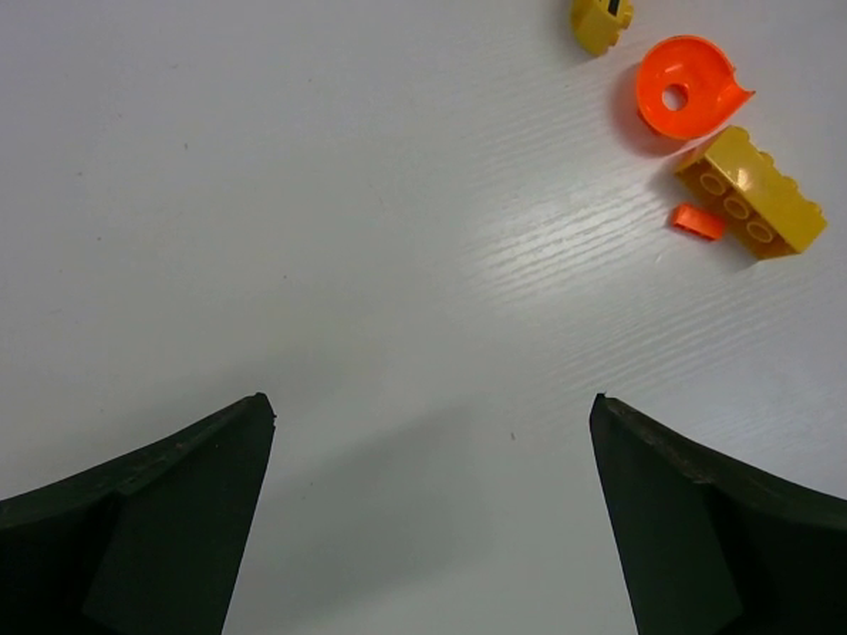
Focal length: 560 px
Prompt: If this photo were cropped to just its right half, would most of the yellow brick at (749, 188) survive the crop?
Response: yes

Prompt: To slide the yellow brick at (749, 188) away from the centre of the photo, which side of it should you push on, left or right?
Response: left

